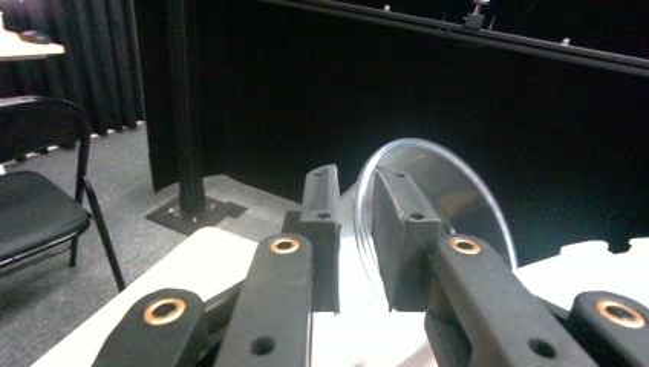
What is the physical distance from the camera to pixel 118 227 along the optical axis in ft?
4.851

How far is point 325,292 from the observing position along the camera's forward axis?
0.268 feet

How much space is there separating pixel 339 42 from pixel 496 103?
0.551m

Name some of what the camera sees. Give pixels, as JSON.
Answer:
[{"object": "cup", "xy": [437, 199]}]

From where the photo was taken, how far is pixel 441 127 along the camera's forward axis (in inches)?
44.02

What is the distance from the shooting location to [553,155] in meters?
1.020

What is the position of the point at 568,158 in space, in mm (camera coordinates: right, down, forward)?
(745, -79, 1007)

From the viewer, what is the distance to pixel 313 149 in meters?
1.366

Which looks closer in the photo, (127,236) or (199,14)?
(199,14)

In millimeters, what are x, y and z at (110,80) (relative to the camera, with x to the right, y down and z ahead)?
(-1352, -657, 2088)

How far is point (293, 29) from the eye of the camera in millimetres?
1189

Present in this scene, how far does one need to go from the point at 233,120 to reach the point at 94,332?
3.742ft

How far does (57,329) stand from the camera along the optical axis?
3.392 ft

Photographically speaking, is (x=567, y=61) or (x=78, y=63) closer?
(x=567, y=61)

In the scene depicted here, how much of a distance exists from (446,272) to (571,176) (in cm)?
121.1

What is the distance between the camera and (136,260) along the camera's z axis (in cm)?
132.8

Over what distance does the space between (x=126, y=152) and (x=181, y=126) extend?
0.973 meters

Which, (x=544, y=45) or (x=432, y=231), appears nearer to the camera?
(x=432, y=231)
